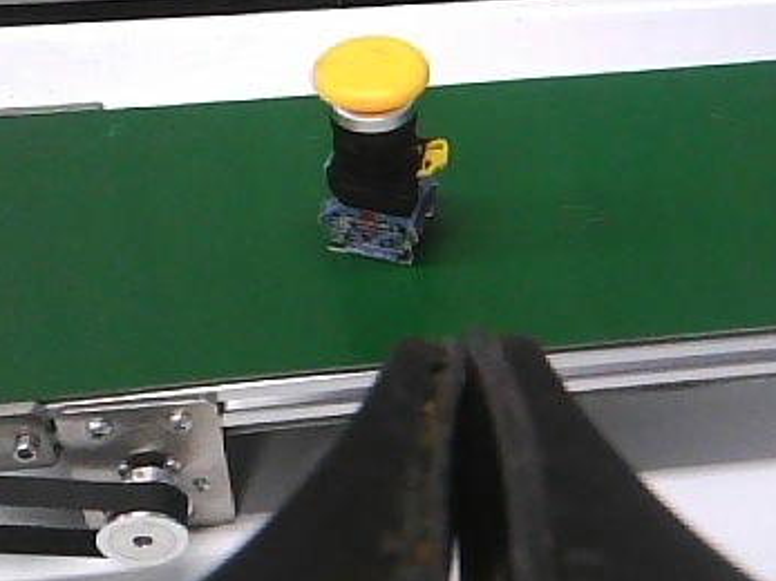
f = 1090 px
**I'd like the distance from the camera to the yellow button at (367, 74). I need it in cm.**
34.9 cm

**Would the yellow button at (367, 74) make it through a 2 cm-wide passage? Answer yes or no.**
No

